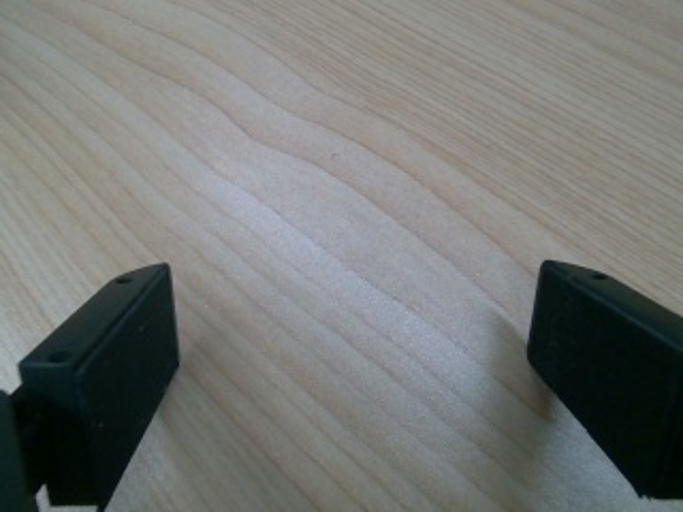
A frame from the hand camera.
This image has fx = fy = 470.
### Tell me the distance from the viewpoint to the surface at (220,169). Answer in a sentence.
That's 4.9 inches.

### How far does the surface at (150,242) sit from the surface at (80,227)? Answer in a sentence.
My estimate is 0.8 inches.

### Is the surface at (577,380) nearer to the point the photo was taken from than the surface at (9,167)? True or false?
true

### distance from camera to the surface at (150,242)? Answer in a sentence.
The surface at (150,242) sits about 4.5 inches away.

### distance from camera to the surface at (80,227)? Tell me briefly.
4.5 inches.

